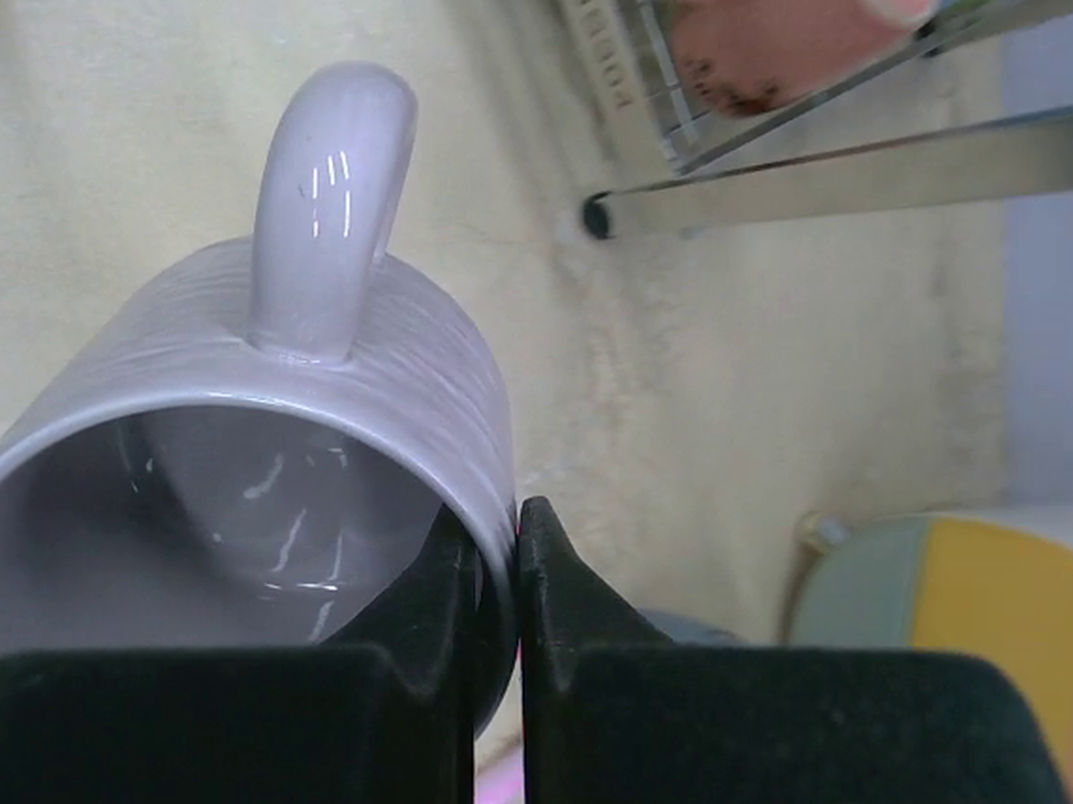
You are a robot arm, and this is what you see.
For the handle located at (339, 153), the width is 2 centimetres.
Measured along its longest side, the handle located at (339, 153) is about 4 centimetres.
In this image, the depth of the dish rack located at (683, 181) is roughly 31 centimetres.
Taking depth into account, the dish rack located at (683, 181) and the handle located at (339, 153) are 25 centimetres apart.
